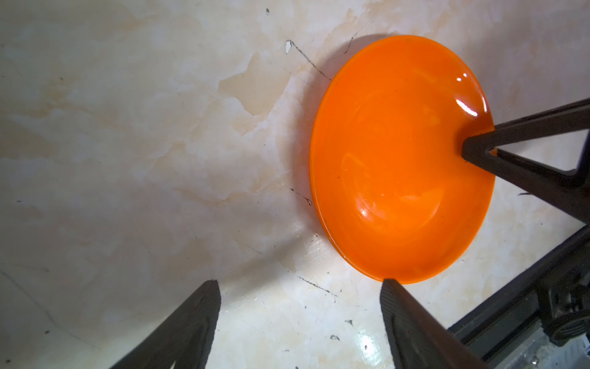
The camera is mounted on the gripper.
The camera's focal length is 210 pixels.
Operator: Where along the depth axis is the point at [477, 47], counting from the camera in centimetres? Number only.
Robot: 17.2
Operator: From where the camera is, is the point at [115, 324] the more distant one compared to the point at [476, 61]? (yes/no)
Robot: no
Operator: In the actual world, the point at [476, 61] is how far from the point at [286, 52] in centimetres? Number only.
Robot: 16.5
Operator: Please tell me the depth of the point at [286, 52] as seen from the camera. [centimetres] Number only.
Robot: 12.6
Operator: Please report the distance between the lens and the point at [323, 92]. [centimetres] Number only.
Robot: 13.4
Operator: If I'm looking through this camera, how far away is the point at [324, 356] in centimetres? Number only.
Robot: 14.5
